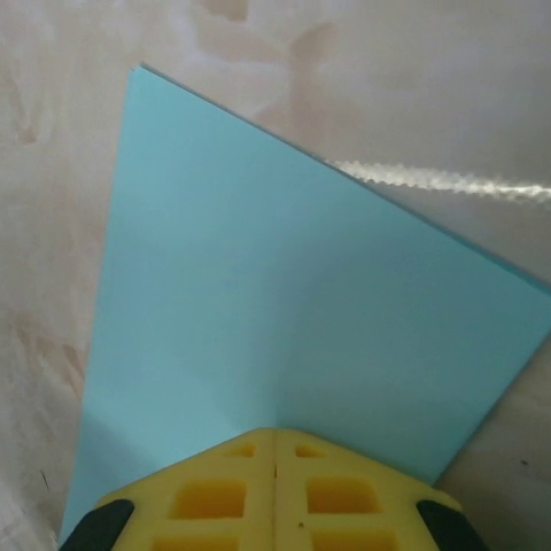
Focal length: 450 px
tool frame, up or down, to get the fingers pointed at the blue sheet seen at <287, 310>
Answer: Up.
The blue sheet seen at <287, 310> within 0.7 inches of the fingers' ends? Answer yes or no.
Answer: No.
